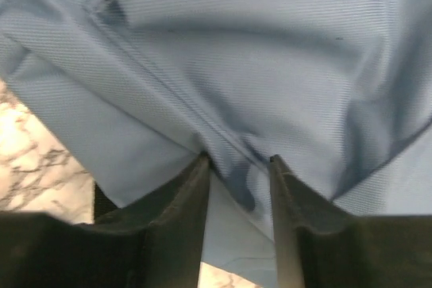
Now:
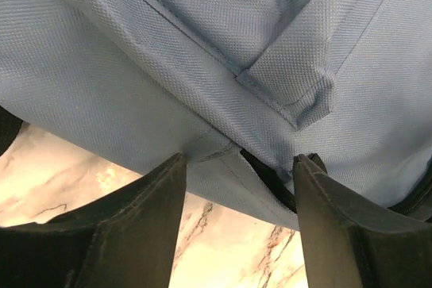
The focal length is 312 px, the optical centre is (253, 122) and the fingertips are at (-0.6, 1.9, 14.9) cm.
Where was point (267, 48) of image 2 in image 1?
[336, 199]
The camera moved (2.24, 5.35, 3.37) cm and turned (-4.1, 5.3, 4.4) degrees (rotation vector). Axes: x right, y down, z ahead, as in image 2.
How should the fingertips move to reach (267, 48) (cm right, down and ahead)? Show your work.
Match in image 1: (336, 199)
Lens distortion: small
Corrected for the turn = (336, 199) rotated by (4.1, -5.3, -4.4) degrees = (309, 169)
Parallax in y = 169 - 48 = 121 px
Pixels from centre = 169 - 122 = 47 px
Depth = (focal length · move down - pixels from centre · move ahead) / parallax = (312 · 5.35 - 47 · 3.37) / 121 = (1669.2 - 158.39) / 121 = 1510.81 / 121 = 12.5 cm
Right of the camera = (x - centre x) · depth / focal length = (267 - 253) · 12.5 / 312 = 0.6 cm
Down from the camera = (y - centre y) · depth / focal length = (48 - 122) · 12.5 / 312 = -3.0 cm
Offset = (right, down, depth) - fingertips = (0.6, -3.0, 12.5) - (-0.6, 1.9, 14.9) = (1.2, -4.9, -2.4) cm
Would the fingertips close on that exact spot? no
